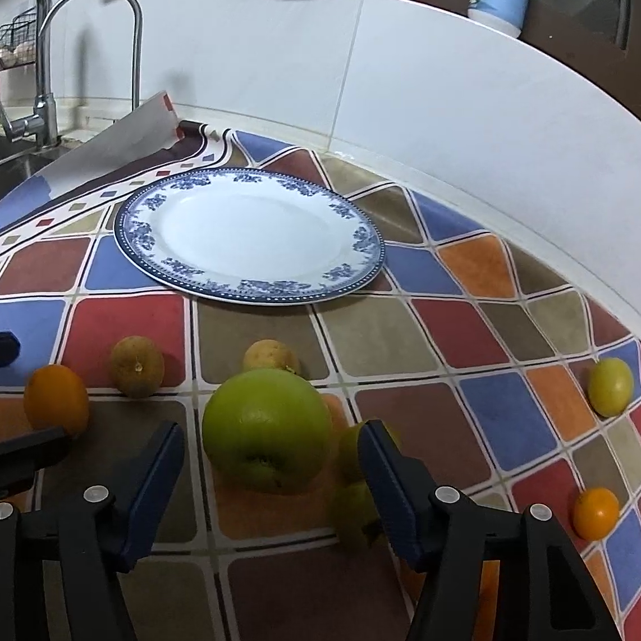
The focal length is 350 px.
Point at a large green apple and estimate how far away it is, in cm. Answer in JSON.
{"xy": [267, 423], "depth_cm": 11.1}
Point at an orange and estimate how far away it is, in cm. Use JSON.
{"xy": [55, 398], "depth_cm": 12.1}
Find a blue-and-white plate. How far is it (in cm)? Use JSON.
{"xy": [236, 236], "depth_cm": 26.5}
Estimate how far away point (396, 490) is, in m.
0.079
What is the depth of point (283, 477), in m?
0.114
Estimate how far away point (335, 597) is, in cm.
10.6
